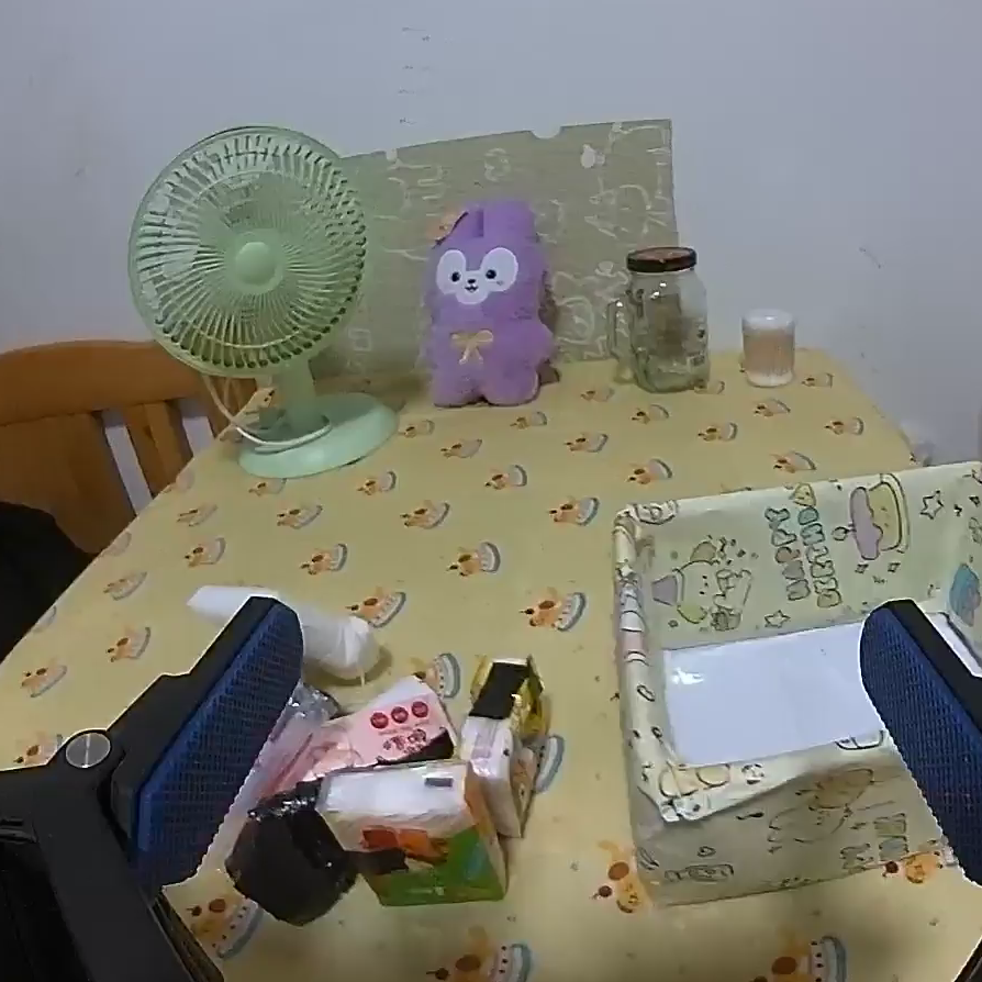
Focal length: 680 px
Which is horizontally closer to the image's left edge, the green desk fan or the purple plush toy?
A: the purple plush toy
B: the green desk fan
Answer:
B
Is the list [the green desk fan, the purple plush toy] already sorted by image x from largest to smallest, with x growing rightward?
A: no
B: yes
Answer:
A
